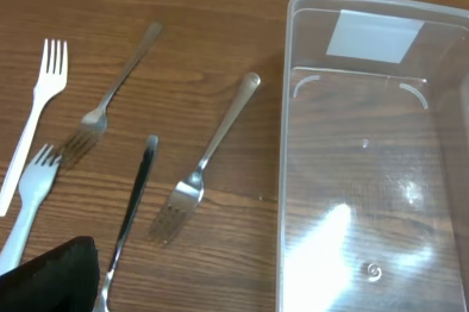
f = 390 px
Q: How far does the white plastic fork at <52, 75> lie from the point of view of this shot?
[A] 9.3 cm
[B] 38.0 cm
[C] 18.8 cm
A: B
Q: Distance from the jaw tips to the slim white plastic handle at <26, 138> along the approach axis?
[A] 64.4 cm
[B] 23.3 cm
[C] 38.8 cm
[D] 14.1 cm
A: B
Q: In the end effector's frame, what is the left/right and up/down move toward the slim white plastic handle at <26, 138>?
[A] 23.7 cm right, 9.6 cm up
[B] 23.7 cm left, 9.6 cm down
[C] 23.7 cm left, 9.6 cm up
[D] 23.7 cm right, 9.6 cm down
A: B
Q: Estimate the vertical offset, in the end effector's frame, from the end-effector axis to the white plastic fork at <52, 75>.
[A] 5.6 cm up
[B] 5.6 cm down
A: B
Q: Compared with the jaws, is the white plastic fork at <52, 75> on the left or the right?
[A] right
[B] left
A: B
